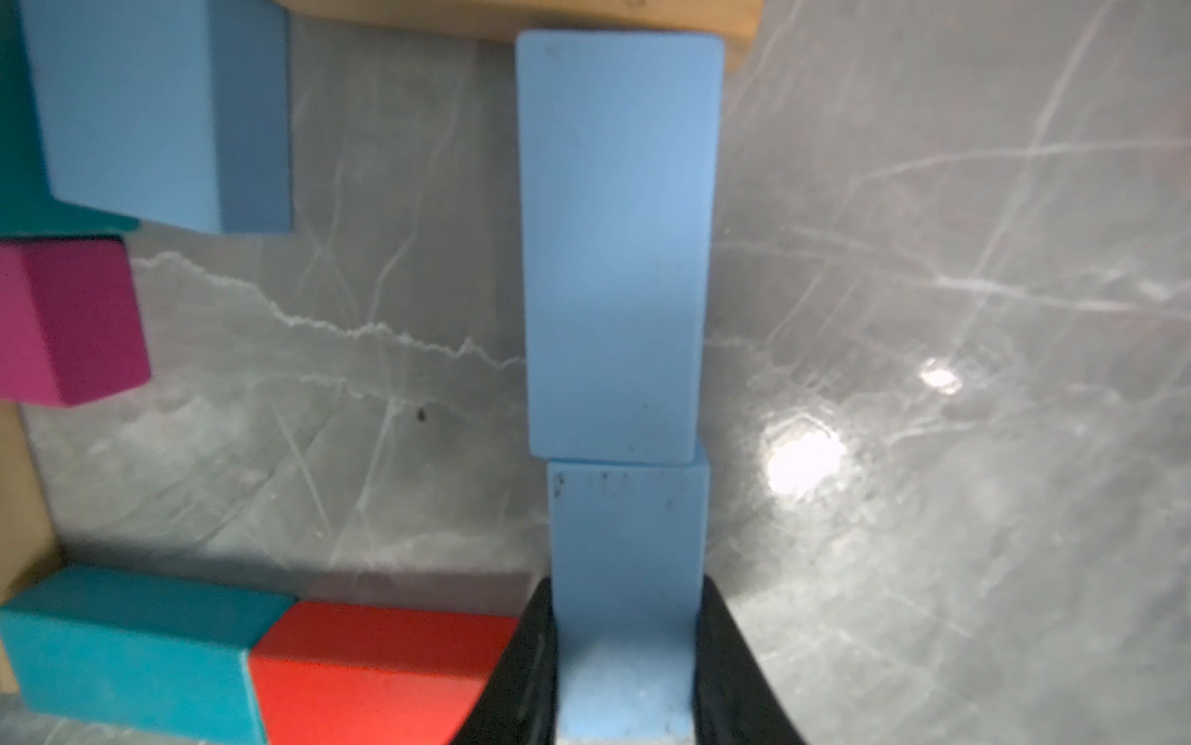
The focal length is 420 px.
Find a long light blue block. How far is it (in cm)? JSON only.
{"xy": [626, 513], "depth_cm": 7.4}
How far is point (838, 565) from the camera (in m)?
0.09
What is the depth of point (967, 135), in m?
0.07
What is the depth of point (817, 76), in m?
0.07
